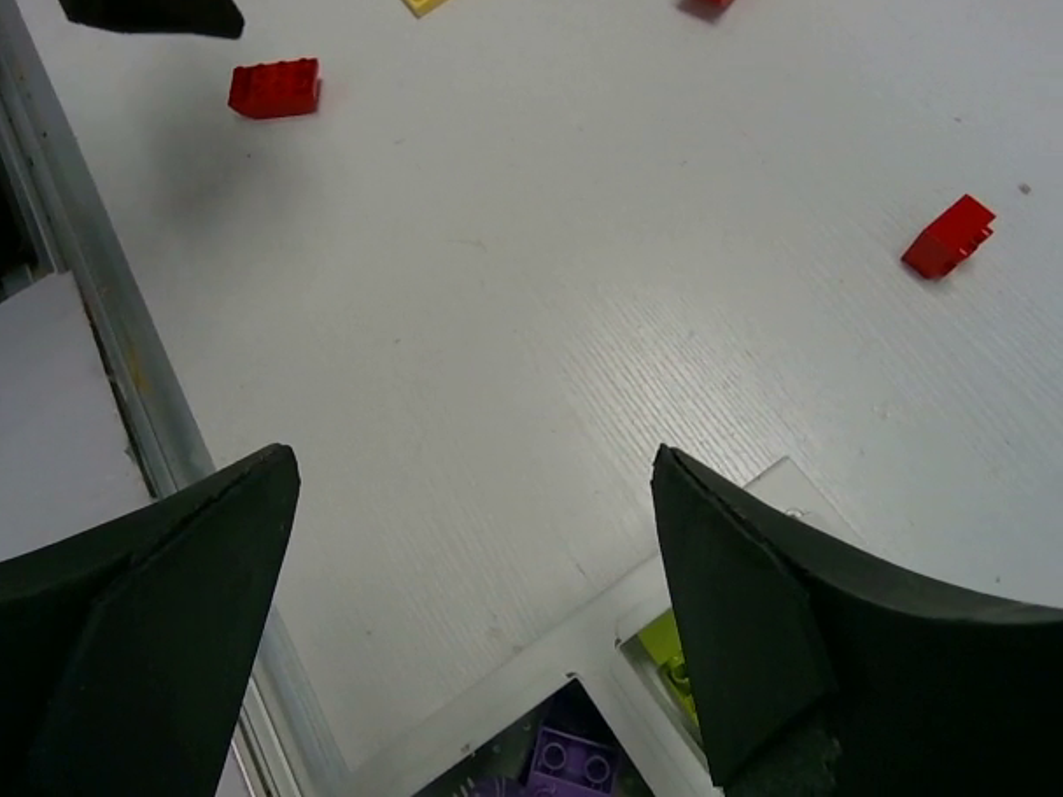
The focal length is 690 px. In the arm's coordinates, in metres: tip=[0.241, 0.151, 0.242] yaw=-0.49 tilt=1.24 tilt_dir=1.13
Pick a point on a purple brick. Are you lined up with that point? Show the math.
Purple brick: at (570, 766)
Going straight down, the gripper lands at: (557, 564)
Error right in the image ≈ 0.011 m
Error up in the image ≈ -0.082 m
Image right, in the arm's axes = (cos(yaw), sin(yaw)) = (cos(-0.49), sin(-0.49)) = (0.882, -0.471)
Image up, in the arm's axes = (-sin(yaw), cos(yaw)) = (0.471, 0.882)
Move = error right × image right + error up × image up = 0.011 × (0.882, -0.471) + (-0.082) × (0.471, 0.882) = (-0.029, -0.078) m
New position = tip + move = (0.241, 0.151) + (-0.029, -0.078) = (0.212, 0.073) m
Length of the move = √((-0.029)² + (-0.078)²) = 0.083 m
Lined up (within 0.02 m)? 0.083 ≥ 0.02, so no
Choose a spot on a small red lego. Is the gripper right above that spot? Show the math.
Small red lego: at (951, 237)
Going straight down, the gripper lands at: (557, 564)
Error right in the image ≈ 0.210 m
Error up in the image ≈ 0.157 m
Image right, in the arm's axes = (cos(yaw), sin(yaw)) = (cos(-0.49), sin(-0.49)) = (0.882, -0.471)
Image up, in the arm's axes = (-sin(yaw), cos(yaw)) = (0.471, 0.882)
Move = error right × image right + error up × image up = 0.210 × (0.882, -0.471) + 0.157 × (0.471, 0.882) = (0.259, 0.040) m
New position = tip + move = (0.241, 0.151) + (0.259, 0.040) = (0.500, 0.191) m
Length of the move = √(0.259² + 0.040²) = 0.262 m
Lined up (within 0.02 m)? 0.262 ≥ 0.02, so no
